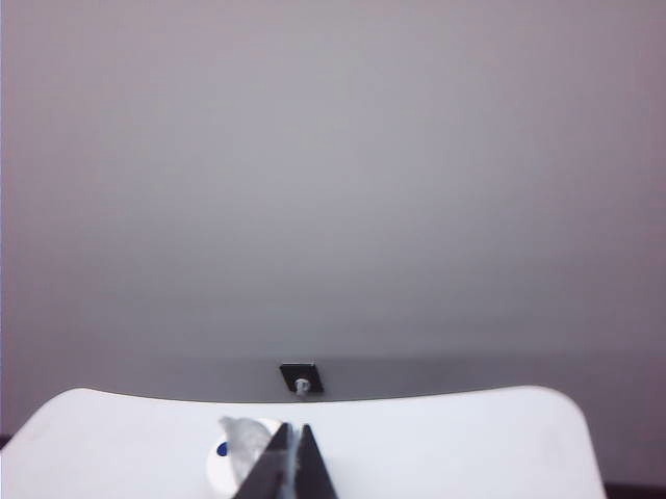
[request] If you measured straight from the point at [97, 440] to the point at [46, 201] with a ruler, what would you get? Reply in plain English.
[reply] Close to 0.592 meters.
[request] 0.7 meters: is the point at [375, 367] farther than that from the camera?
[reply] Yes
[request] how about the point at [211, 230], is it farther than 0.4 meters from the camera
[reply] Yes
[request] What's the 3D distance the point at [375, 367] to the point at [211, 230]? Reply in plain English.
[reply] Straight line: 0.446 meters.
